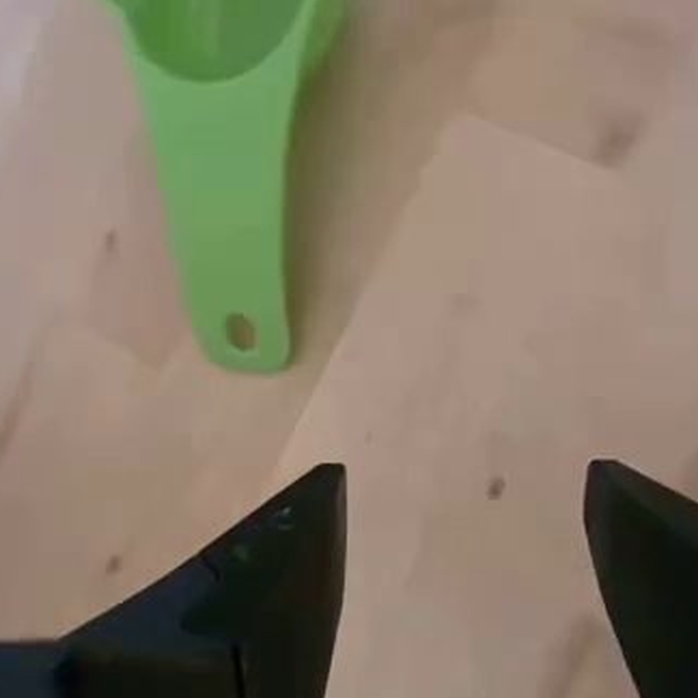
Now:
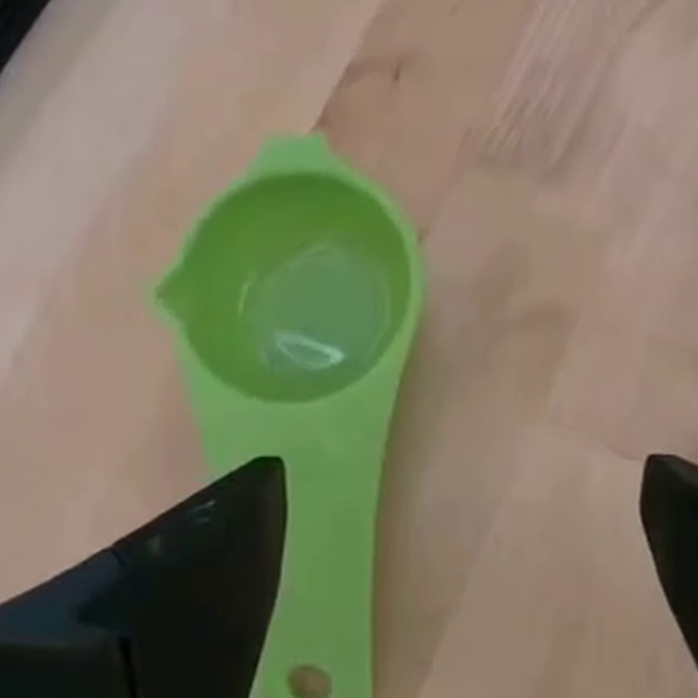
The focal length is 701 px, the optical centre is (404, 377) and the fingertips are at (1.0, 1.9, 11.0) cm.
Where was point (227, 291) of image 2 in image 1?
out of view
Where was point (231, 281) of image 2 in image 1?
out of view
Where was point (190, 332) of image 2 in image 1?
[133, 20]
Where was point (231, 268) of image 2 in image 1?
out of view
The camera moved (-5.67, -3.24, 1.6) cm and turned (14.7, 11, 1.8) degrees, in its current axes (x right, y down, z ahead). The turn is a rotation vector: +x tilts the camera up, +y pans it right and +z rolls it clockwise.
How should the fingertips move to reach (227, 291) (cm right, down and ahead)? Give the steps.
In image 1: out of view, so can't triangulate
Estimated depth ≈ 16.9 cm
Right of the camera = (x - centre x) × depth / focal length = (227 - 404) × 16.9 / 701 = -4.3 cm
Down from the camera = (y - centre y) × depth / focal length = (291 - 377) × 16.9 / 701 = -2.1 cm
From the fingertips = (right, down, depth) - fingertips = (-4.3, -2.1, 16.9) - (1.0, 1.9, 11.0) = (-5.3, -4.0, 5.9) cm
Between the fingers? no
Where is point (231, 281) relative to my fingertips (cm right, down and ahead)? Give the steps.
In image 1: out of view, so can't triangulate
Estimated depth ≈ 16.9 cm
Right of the camera = (x - centre x) × depth / focal length = (231 - 404) × 16.9 / 701 = -4.2 cm
Down from the camera = (y - centre y) × depth / focal length = (281 - 377) × 16.9 / 701 = -2.3 cm
From the fingertips = (right, down, depth) - fingertips = (-4.2, -2.3, 16.9) - (1.0, 1.9, 11.0) = (-5.2, -4.2, 5.9) cm
Between the fingers? no
